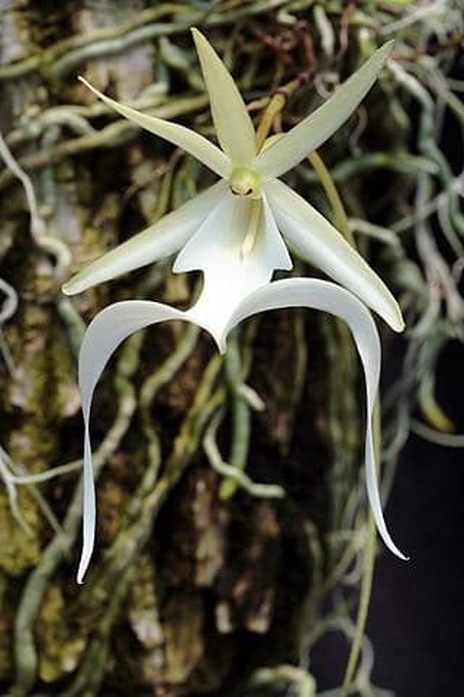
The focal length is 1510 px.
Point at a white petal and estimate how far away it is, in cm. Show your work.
Location: (363, 343)
Edges: (299, 279), (406, 558)
Size in the image = √((406 − 299)² + (558 − 279)²) = 299 px
Actual size ≈ 4.9 cm
Depth = focal length × actual size ÷ size in the image = 1510 × 4.9 ÷ 299 = 24.7 cm
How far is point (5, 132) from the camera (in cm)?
34.4
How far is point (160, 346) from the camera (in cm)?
35.6
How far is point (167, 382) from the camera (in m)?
0.35
